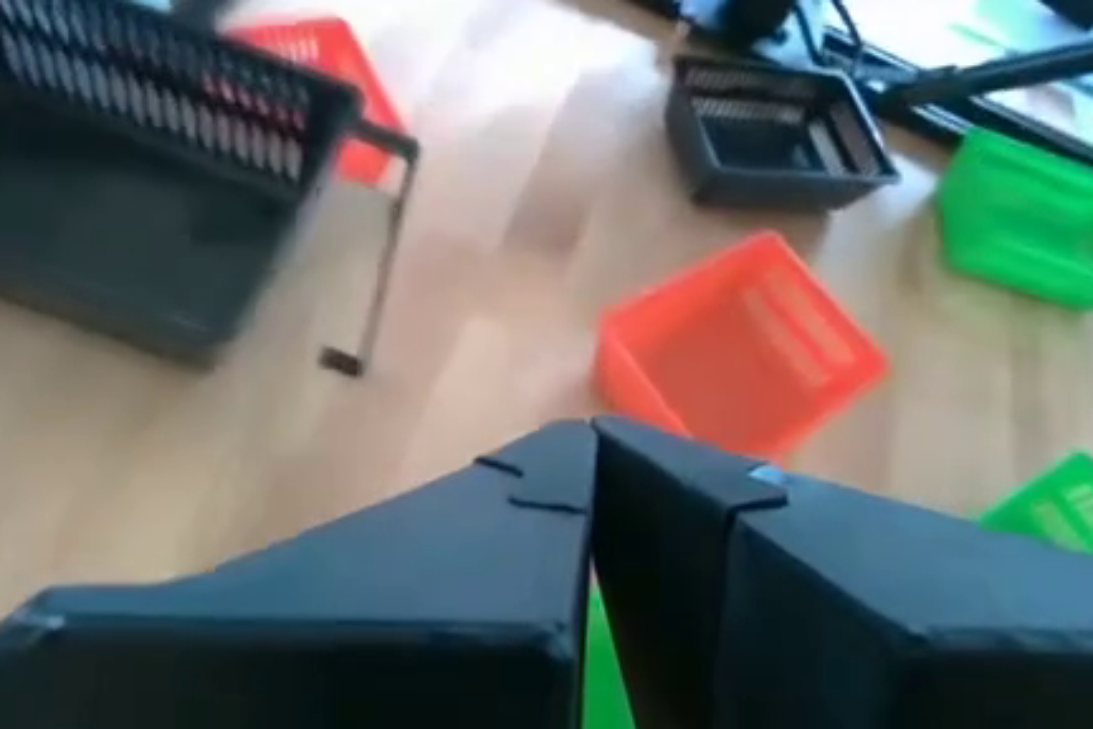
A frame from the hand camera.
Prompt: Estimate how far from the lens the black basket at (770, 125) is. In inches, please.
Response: It's 27.1 inches away.

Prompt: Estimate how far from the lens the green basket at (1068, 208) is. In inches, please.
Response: It's 27.6 inches away.

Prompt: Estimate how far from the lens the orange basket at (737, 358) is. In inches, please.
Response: It's 21.0 inches away.

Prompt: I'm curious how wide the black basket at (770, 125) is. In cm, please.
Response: I'd estimate 16.6 centimetres.

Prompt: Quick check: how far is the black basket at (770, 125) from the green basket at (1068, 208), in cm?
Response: Looks like 27.2 centimetres.

